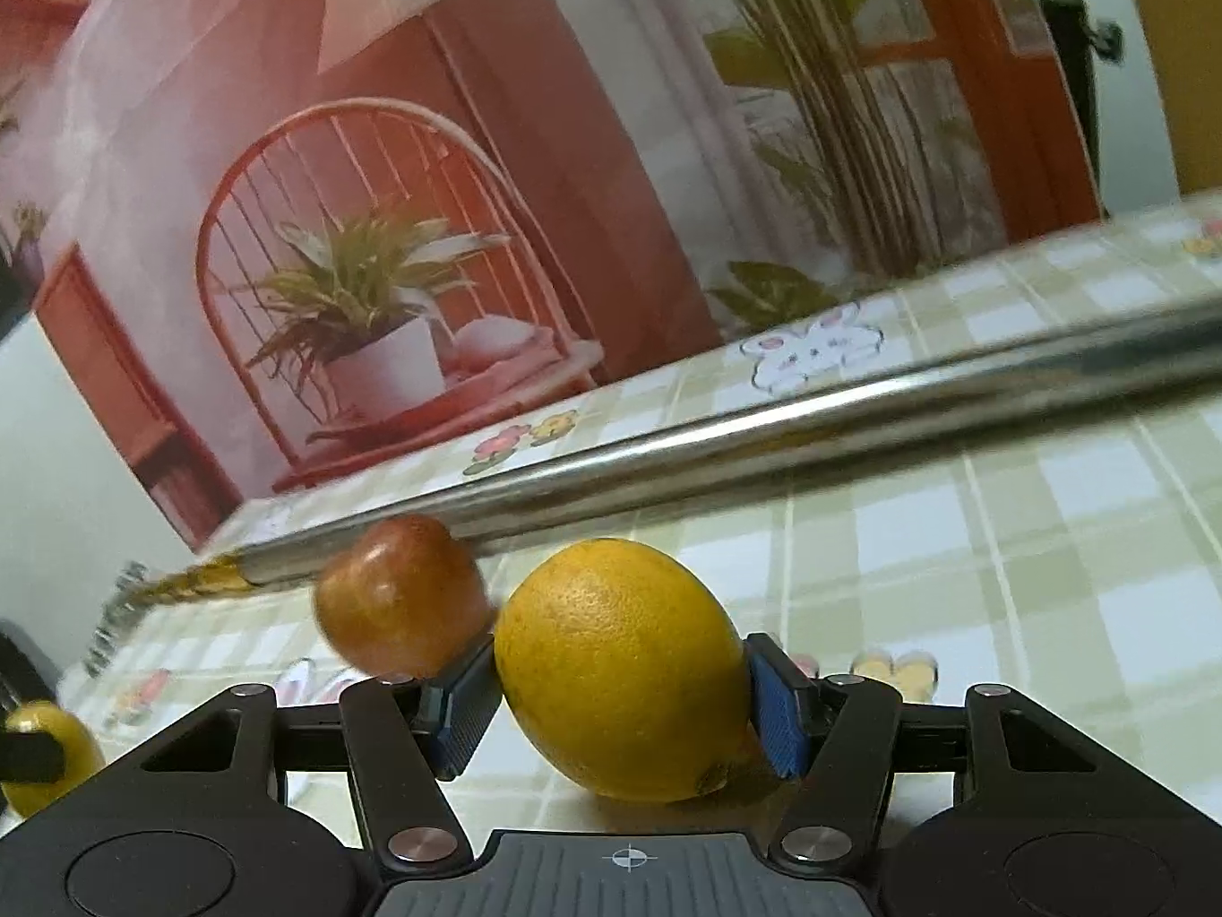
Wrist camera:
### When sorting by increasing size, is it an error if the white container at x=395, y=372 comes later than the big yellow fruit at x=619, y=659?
No

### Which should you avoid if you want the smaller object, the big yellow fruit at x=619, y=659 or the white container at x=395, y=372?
The white container

